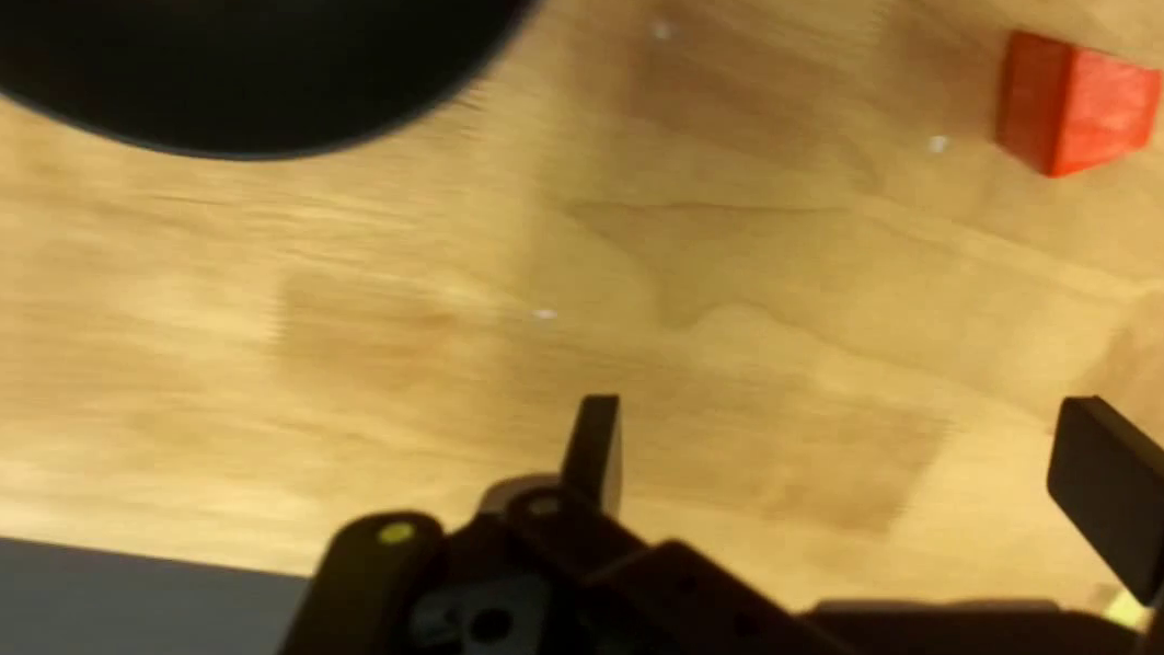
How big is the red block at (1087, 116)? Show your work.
Real span ≈ 4.9 cm
Edges: (1001, 94), (1150, 133)
Apparent span = √((1150 − 1001)² + (133 − 94)²) = 154 px
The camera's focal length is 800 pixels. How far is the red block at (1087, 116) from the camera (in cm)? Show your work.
Distance = focal length × real span ÷ apparent span = 800 × 4.9 ÷ 154 = 25.5 cm
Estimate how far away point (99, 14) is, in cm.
20.0
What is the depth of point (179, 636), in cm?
34.6
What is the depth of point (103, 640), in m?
0.341
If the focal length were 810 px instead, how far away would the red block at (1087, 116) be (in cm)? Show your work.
Distance = focal length × real span ÷ apparent span = 810 × 4.9 ÷ 154 = 25.8 cm
